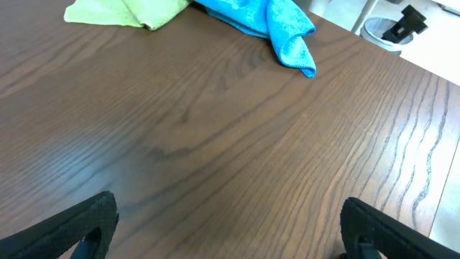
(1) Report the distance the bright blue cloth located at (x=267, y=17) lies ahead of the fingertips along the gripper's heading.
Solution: Close to 33.3 centimetres.
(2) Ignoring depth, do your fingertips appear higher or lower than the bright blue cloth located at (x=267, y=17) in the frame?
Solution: The fingertips are lower in the frame.
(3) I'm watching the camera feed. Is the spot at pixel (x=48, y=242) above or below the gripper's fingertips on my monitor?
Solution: In the frame, the spot at pixel (x=48, y=242) is below the gripper's fingertips.
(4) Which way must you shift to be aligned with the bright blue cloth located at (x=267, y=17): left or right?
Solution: The answer is right.
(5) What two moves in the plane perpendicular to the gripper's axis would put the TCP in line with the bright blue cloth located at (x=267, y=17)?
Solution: Shift 6.0 centimetres right and 7.8 centimetres up.
